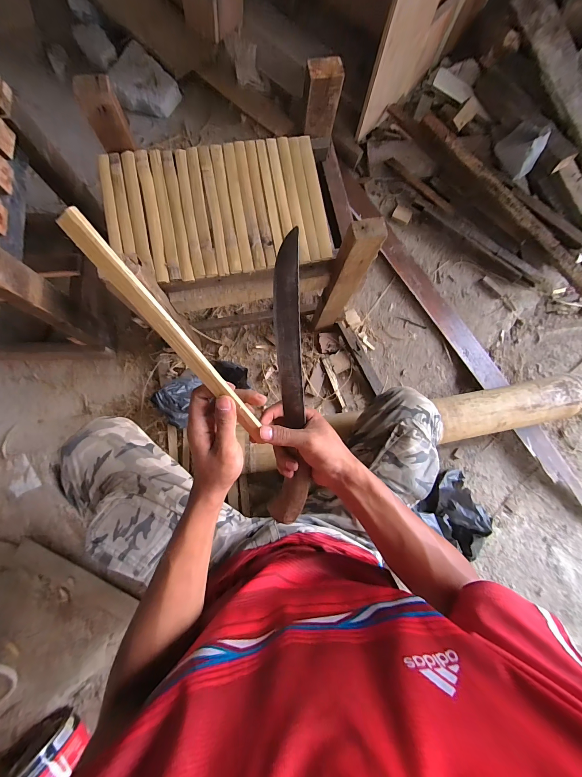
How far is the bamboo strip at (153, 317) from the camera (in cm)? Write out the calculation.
Edge pixels: (62, 212), (259, 439)
Real size: about 29.1 cm
Size in pixels = sqrt((259 - 62)^2 + (439 - 212)^2) = 301 px
Focal length: about 290 px
Depth = focal length * real size / size in pixels = 290 * 29.1 / 301 = 28.0 cm
